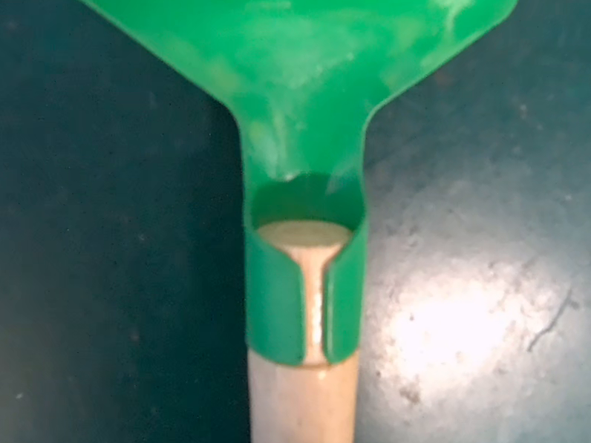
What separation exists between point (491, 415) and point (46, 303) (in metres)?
0.085

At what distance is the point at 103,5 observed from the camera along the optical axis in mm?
69

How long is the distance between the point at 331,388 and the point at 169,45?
0.052 m

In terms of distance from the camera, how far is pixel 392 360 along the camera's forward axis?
0.096 metres

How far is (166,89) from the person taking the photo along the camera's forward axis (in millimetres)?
77

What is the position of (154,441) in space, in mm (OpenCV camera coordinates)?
(-26, 37, 95)

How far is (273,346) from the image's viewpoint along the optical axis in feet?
0.244

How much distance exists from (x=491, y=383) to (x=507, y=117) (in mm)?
48

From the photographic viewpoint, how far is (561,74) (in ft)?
0.272

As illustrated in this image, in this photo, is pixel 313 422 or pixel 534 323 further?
pixel 534 323

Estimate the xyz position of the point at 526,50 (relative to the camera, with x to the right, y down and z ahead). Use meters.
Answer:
(0.039, -0.027, 0.081)

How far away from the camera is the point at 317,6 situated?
6.9cm

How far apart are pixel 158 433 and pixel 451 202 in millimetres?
66

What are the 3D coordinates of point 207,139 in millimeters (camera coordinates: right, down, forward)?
(-14, -13, 80)

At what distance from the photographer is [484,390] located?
3.94 inches

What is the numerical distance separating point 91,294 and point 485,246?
0.069 m

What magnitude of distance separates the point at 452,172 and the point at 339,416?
4.2cm

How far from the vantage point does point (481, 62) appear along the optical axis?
0.266ft

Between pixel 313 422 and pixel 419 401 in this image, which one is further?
pixel 419 401

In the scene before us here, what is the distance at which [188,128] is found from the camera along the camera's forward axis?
7.9cm
